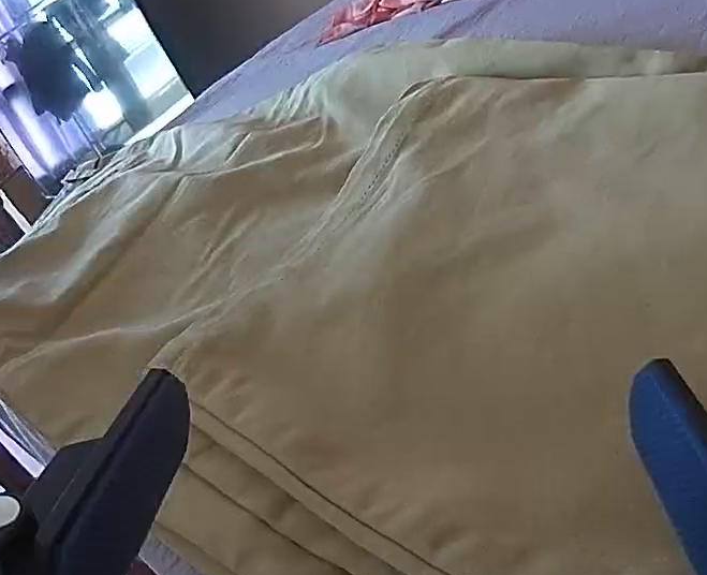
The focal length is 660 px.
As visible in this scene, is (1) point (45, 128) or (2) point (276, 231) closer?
(2) point (276, 231)

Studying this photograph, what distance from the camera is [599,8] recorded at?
31.2 cm

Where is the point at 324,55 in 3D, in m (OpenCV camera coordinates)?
(-0.025, -0.183, 0.502)

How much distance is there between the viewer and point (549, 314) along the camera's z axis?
6.16 inches

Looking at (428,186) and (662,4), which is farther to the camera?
(662,4)

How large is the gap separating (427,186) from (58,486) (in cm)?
16.4

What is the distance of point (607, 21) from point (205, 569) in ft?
0.975

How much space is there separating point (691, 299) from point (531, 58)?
0.161 meters

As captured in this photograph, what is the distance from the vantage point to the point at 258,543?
0.469 feet

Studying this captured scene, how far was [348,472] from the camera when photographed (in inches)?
5.66

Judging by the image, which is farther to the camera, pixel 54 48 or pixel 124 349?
pixel 54 48

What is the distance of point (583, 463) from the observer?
4.85 inches

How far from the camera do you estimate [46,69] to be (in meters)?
1.226

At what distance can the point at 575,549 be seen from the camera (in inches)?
4.23

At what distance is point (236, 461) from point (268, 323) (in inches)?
2.10

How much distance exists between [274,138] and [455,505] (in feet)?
0.828

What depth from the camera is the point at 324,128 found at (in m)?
0.326

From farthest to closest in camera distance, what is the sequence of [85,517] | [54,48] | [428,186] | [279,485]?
[54,48] → [428,186] → [279,485] → [85,517]

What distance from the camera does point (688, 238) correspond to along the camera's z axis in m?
0.147

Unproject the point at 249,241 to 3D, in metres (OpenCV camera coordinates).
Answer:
(-0.043, -0.018, 0.271)

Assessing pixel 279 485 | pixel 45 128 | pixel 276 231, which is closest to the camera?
pixel 279 485

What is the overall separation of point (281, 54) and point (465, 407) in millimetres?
508

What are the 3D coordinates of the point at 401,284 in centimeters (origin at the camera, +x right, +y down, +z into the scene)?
(1.4, -0.1, 19.2)
